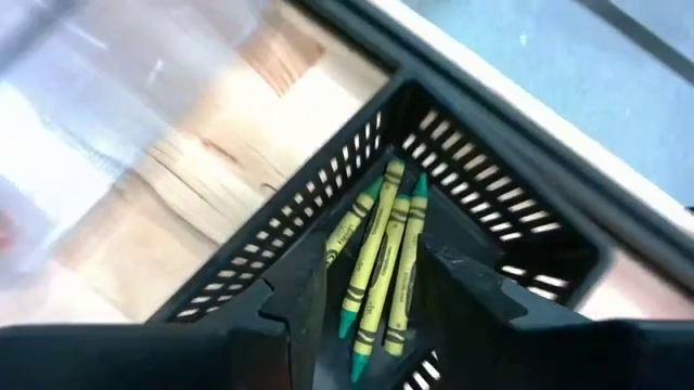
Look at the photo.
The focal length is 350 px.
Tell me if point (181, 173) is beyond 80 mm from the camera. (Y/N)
Y.
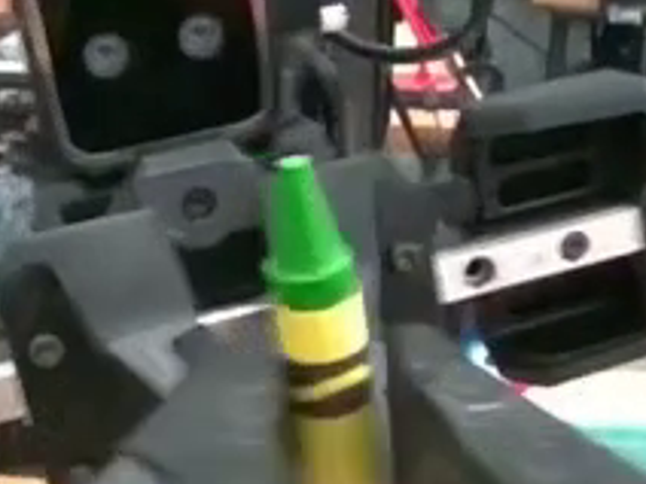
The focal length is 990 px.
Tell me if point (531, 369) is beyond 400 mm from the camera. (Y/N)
N.
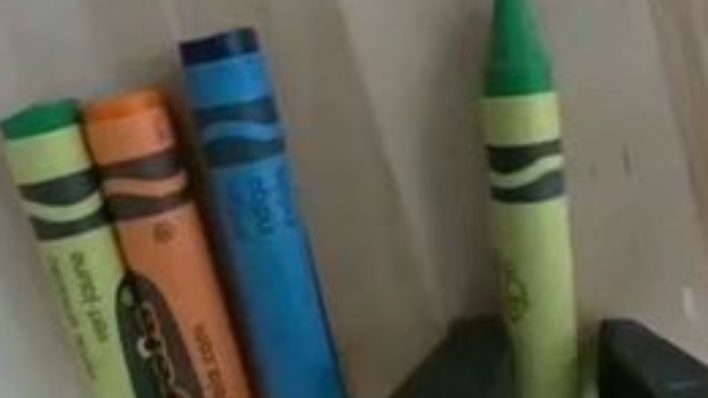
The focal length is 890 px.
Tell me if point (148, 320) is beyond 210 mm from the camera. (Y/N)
N.
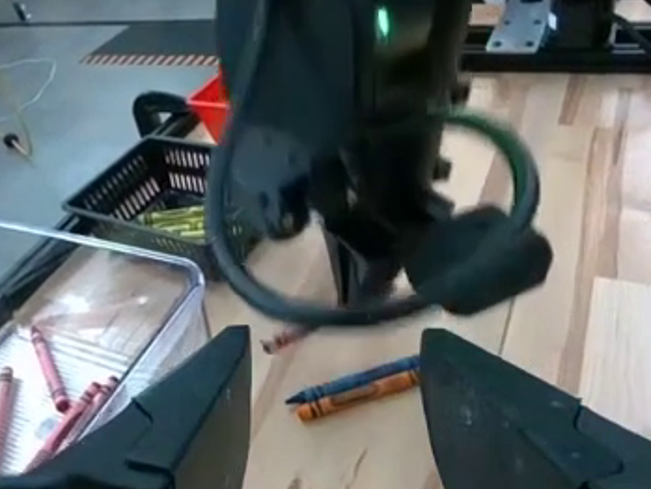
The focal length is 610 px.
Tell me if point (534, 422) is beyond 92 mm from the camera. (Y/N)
N.
